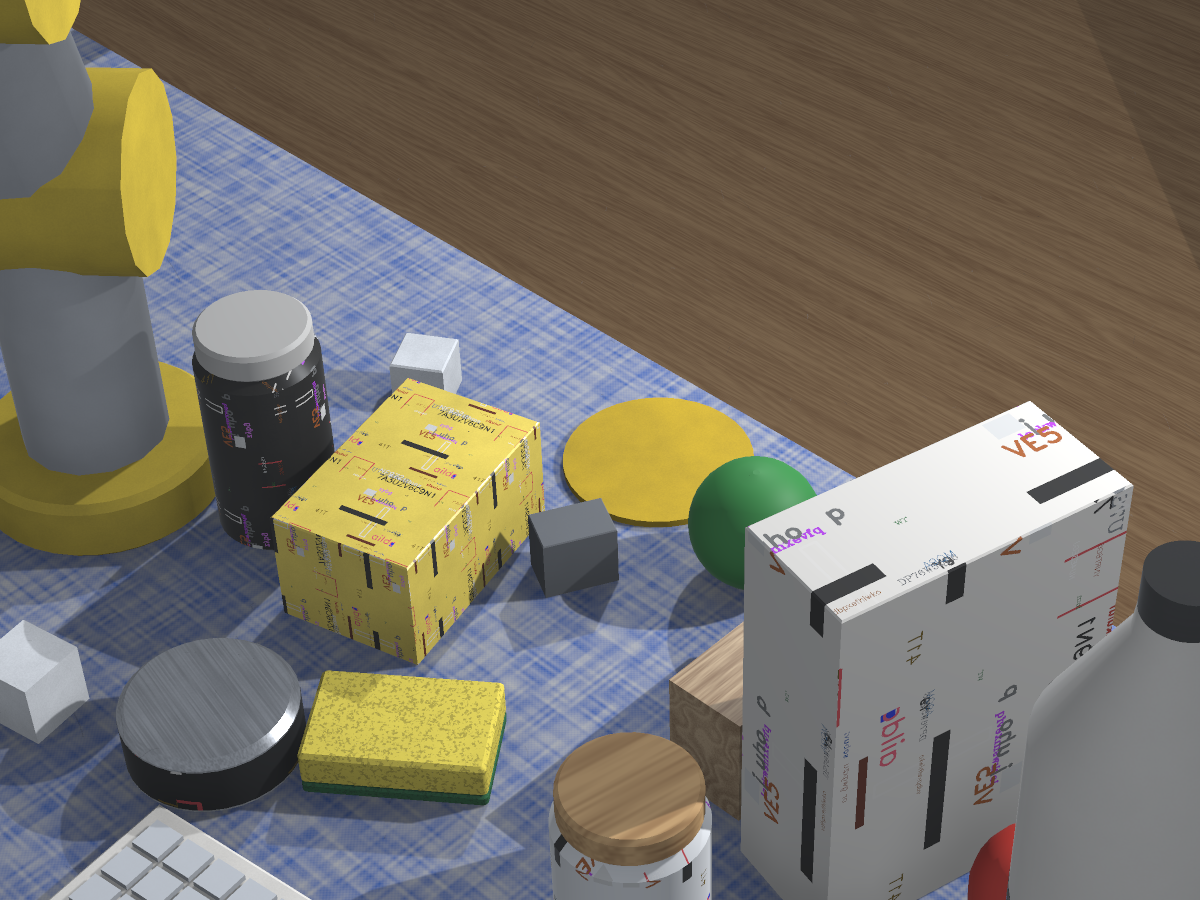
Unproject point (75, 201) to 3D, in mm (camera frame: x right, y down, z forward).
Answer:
(-242, -115, 1096)

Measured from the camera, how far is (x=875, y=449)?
224.2cm

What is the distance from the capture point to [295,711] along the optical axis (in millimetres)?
1091

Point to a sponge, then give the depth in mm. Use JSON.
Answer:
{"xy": [403, 737], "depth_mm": 1086}

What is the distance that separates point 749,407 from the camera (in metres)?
2.29

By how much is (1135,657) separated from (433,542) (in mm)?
452

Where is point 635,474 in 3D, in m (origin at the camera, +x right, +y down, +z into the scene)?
(0.019, 0.013, 1.253)

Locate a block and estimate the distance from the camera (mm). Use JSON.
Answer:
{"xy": [573, 547], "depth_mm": 1173}

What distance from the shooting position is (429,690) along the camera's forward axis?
110.8cm

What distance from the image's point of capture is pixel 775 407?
90.33 inches

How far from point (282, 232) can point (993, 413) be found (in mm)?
1018

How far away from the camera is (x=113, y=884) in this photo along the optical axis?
40.90 inches

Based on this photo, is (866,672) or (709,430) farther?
(709,430)

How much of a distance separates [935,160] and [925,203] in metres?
0.09

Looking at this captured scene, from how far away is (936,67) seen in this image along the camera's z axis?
2.76 meters

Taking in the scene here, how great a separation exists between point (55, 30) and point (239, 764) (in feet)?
1.09

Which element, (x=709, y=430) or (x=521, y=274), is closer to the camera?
(x=709, y=430)

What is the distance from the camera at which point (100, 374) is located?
1.18 metres

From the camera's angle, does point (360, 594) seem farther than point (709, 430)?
No
